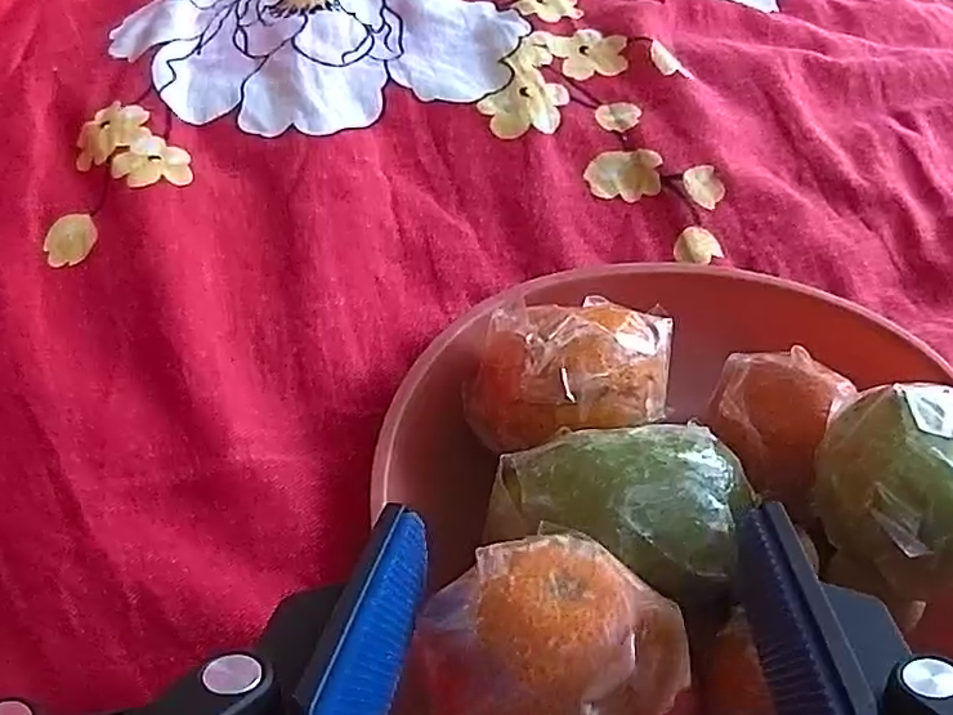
**If you pull the green fruit at x=925, y=486 toward the centre of the photo, on which side of it are you, left or right? Format: JSON**
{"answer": "left"}

**Using only one horizontal arrow key, which one, left or right, walks a crosshair from the green fruit at x=925, y=486 onto the orange at x=595, y=363? Format: JSON**
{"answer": "left"}

**Pushing the red floral cover at x=23, y=183 leftward: does that bring it nearer the image centre? Format: JSON**
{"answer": "no"}

